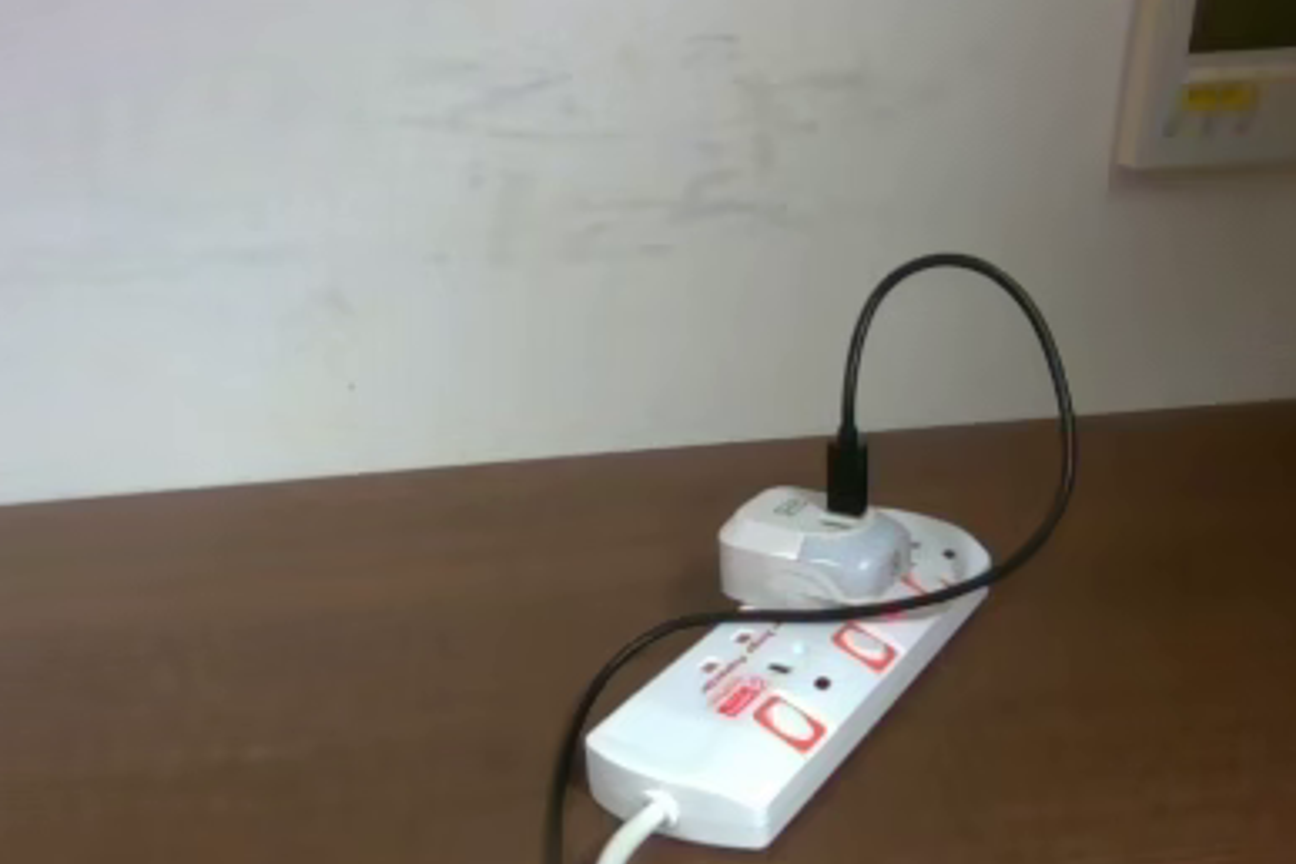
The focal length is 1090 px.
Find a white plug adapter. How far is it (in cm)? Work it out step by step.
Position in the image: (802, 557)
Edges: (721, 549), (909, 549)
Size in the image = 909 - 721 = 188 px
Actual size ~ 6.9 cm
Distance from the camera = focal length * actual size / size in the image = 1090 * 6.9 / 188 = 40.0 cm
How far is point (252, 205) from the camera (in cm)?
54.2
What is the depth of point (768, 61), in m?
0.538
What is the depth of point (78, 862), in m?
0.351
